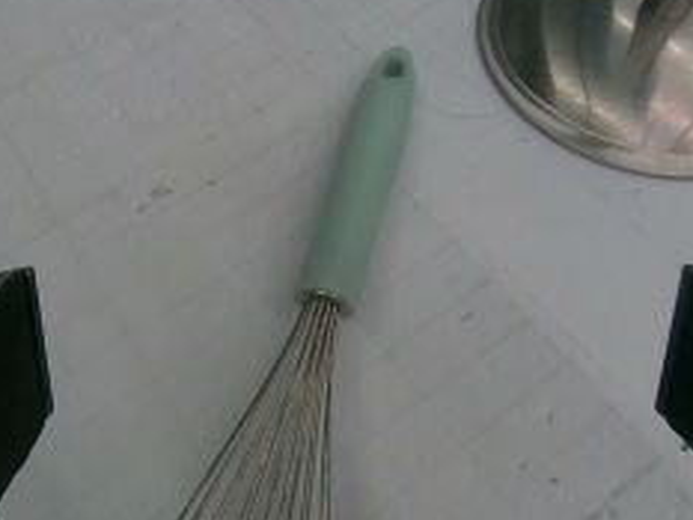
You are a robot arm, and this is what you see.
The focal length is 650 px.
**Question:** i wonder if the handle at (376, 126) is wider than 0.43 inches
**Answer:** yep

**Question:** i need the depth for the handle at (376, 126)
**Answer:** Approximately 0.242 meters.

